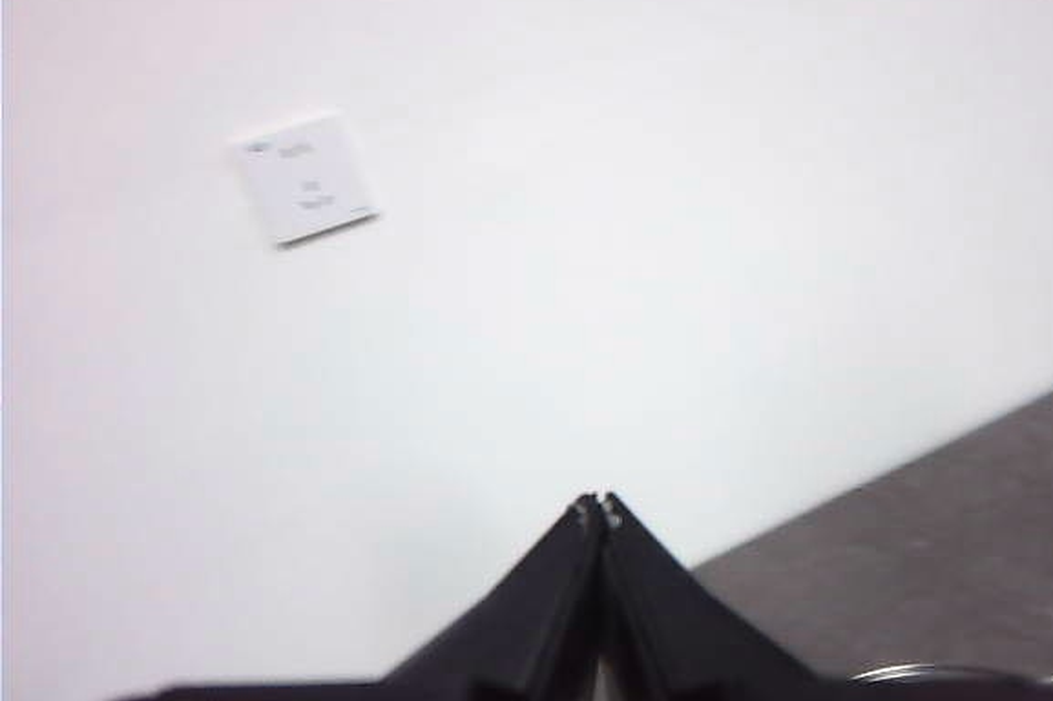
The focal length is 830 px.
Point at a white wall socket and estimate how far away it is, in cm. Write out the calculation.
Location: (305, 177)
Endpoints: (251, 198), (355, 157)
Span in the image = √((355 − 251)² + (198 − 157)²) = 112 px
Physical span ≈ 8.9 cm
Depth = focal length × physical span / span in the image = 830 × 8.9 / 112 = 66.0 cm
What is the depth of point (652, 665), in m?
0.082
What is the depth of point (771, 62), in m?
0.798
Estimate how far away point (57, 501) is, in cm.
69.4
